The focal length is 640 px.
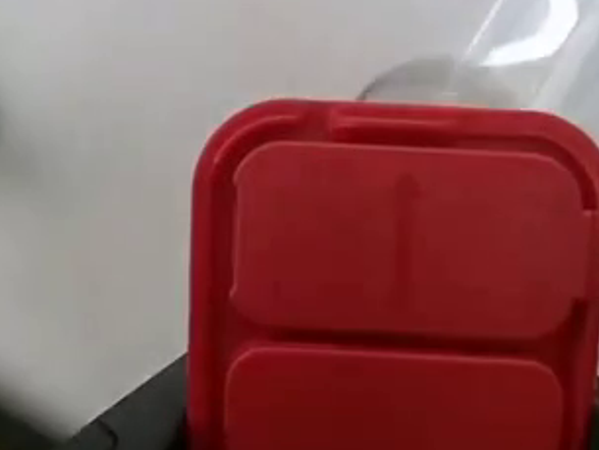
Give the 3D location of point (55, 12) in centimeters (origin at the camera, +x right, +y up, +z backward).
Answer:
(-12.0, 10.4, -32.0)

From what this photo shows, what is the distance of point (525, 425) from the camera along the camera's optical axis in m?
0.070

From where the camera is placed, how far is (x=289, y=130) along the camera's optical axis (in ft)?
0.235

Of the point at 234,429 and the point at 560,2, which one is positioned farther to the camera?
the point at 560,2

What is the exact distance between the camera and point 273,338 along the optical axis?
2.83 inches

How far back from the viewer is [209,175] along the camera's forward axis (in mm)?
72

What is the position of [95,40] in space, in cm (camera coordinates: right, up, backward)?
(-10.0, 9.0, -31.8)

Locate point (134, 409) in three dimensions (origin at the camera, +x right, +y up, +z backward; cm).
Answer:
(-2.0, -2.3, -7.7)

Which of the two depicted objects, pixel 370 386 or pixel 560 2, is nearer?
pixel 370 386

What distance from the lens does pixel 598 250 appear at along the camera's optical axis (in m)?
0.069

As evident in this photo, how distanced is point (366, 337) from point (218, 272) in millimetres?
18

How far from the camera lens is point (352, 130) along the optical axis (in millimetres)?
71

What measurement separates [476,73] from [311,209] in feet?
0.846

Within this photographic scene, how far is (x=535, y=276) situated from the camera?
69 millimetres

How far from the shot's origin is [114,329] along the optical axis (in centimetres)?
31.8

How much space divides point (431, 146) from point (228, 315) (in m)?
0.030

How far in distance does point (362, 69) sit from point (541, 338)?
0.253m

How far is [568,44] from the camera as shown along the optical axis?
301 mm

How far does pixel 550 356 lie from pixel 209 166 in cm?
4.4

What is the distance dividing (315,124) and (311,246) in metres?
0.014

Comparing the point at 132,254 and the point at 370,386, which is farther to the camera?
the point at 132,254
